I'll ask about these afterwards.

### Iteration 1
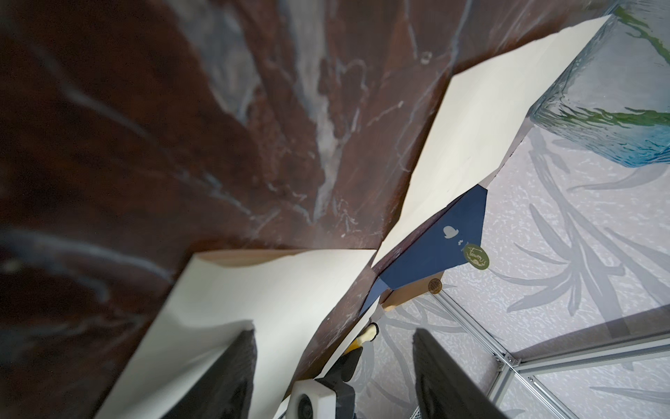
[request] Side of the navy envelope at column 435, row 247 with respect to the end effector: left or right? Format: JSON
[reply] {"value": "right"}

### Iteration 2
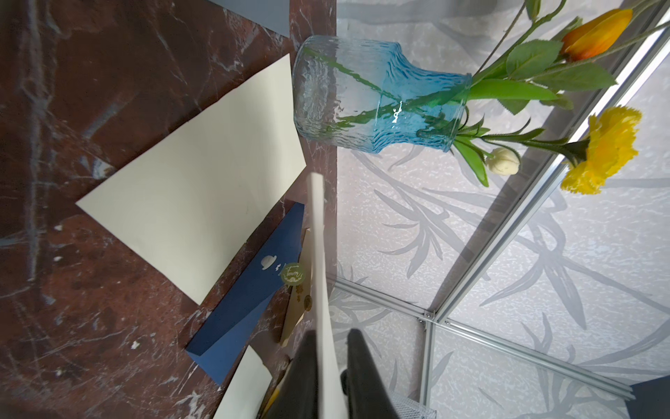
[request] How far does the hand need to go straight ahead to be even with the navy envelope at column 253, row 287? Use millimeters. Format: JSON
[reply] {"value_mm": 140}
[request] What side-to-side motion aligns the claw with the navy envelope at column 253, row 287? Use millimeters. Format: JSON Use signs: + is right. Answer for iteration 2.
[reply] {"right_mm": -91}
